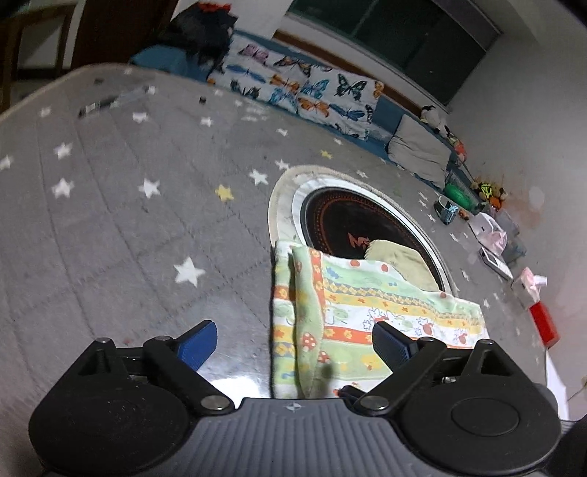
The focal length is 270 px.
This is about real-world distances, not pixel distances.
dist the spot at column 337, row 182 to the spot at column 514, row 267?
201.2cm
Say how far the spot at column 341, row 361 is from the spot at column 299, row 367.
3.1cm
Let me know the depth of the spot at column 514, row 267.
160.5cm
